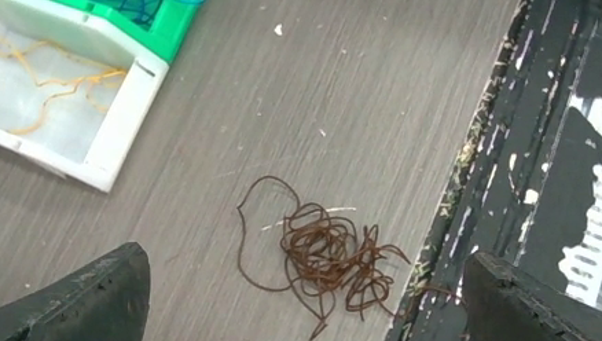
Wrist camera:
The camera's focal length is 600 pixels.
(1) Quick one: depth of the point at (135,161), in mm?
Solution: 518 millimetres
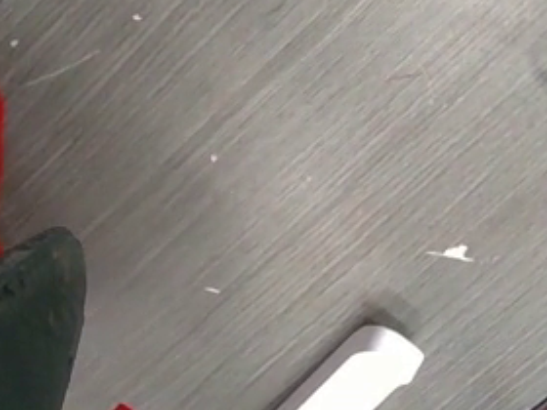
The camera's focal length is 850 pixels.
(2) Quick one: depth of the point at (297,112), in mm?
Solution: 391 millimetres
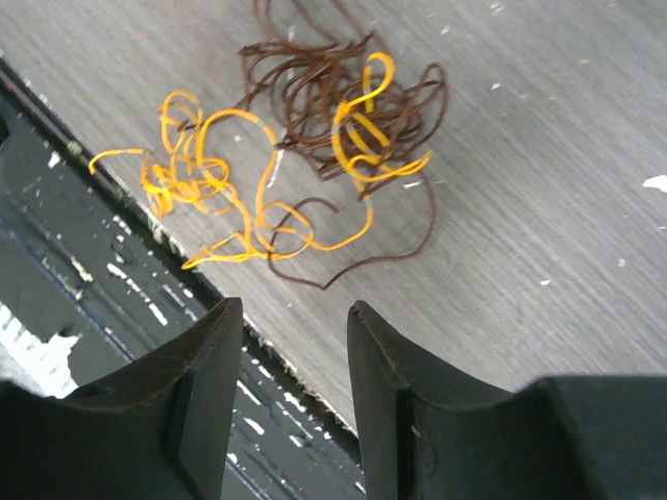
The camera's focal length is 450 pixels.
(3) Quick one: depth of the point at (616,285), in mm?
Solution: 217 millimetres
